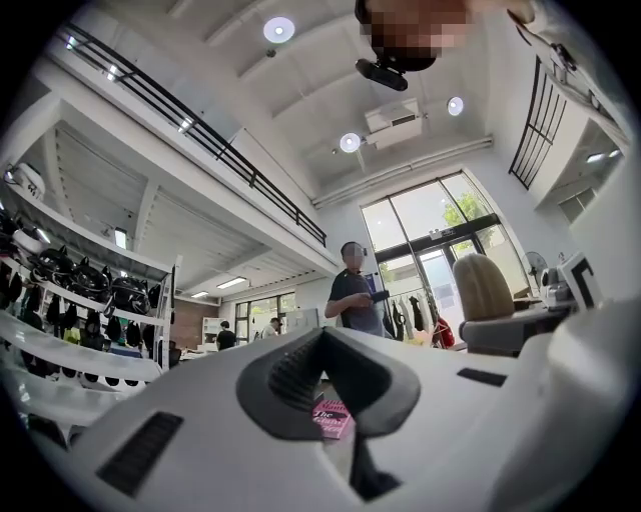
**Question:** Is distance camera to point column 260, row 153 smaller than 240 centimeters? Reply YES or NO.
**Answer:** NO.

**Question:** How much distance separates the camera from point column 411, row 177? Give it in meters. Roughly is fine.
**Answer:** 3.89

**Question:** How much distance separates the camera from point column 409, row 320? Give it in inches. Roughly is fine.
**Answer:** 104

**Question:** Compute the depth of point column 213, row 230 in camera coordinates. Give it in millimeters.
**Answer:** 2119

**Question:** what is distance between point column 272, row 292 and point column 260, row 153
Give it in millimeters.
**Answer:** 4125

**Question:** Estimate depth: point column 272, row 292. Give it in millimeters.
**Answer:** 4912

